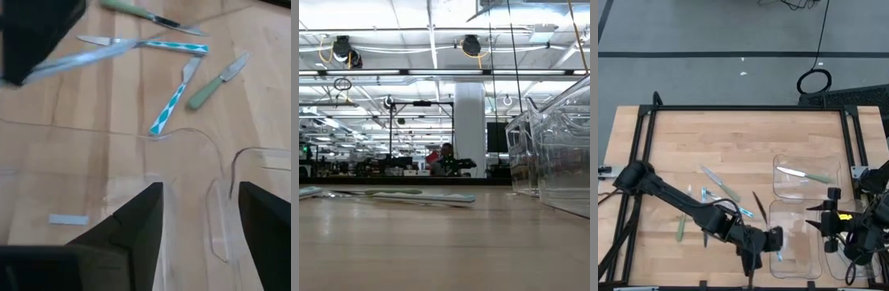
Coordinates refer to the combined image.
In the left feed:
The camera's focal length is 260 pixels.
Prompt: Measure the gap from the fingertips to the teal-patterned utensil at (172, 100).
Response: Approximately 12.1 in.

Prompt: To grab the green-handled knife at (216, 83), do I steer left or right?
Response: Right.

Prompt: what's the forward distance to the green-handled knife at (216, 83) from the fingertips along the tool axis
Response: Approximately 14.4 in.

